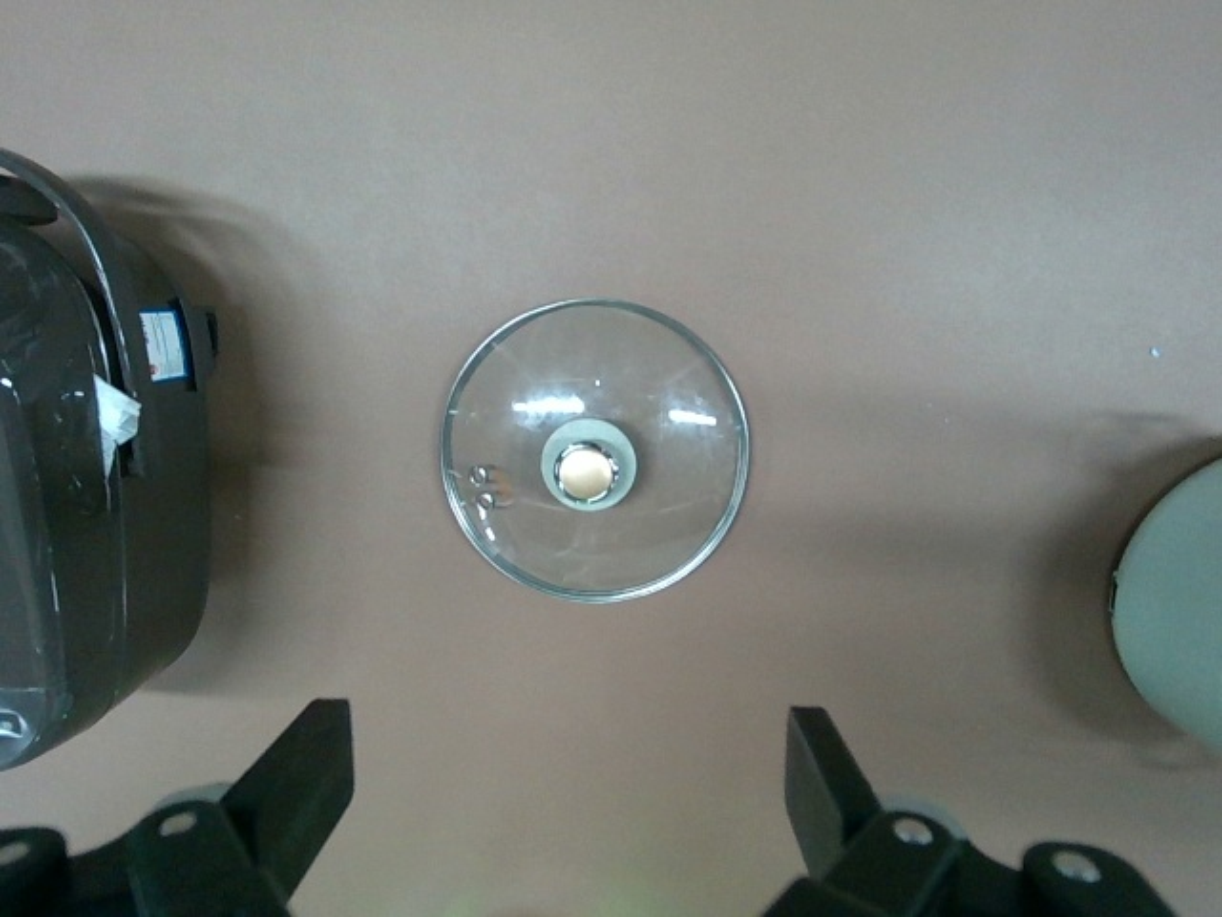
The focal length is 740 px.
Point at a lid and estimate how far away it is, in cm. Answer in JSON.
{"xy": [596, 425], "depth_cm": 54.5}
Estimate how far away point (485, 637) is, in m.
0.621
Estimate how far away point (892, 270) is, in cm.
54.8
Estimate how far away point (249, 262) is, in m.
0.561
